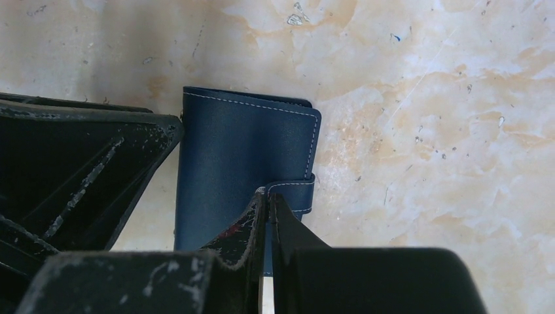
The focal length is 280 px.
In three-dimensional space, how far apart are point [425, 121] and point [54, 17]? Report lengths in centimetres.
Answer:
roughly 22.0 cm
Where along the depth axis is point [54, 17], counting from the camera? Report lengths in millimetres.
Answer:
roughly 153 mm
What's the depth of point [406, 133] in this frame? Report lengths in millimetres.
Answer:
roughly 172 mm
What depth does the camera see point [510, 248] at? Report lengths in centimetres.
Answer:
roughly 19.2 cm
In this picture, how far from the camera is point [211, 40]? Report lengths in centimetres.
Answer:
roughly 15.8 cm
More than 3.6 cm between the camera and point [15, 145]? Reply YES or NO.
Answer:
YES
